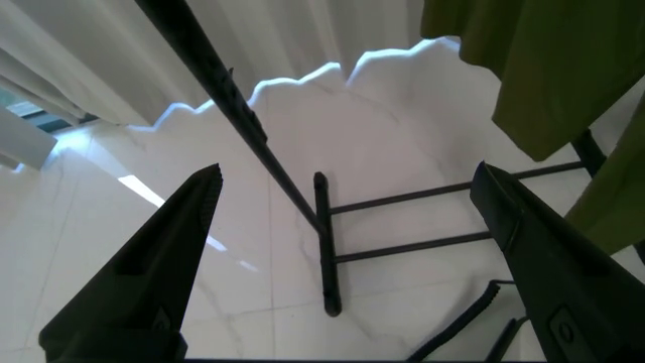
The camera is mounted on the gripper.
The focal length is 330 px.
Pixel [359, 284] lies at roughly 33in from the camera.
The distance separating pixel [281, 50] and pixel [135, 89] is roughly 22in.
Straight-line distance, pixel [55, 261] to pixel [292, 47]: 43in.
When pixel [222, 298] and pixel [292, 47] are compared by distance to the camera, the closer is pixel [222, 298].
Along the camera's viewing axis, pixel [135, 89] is 47in out.
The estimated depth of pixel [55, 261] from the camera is 44in.
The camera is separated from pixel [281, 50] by 45in.
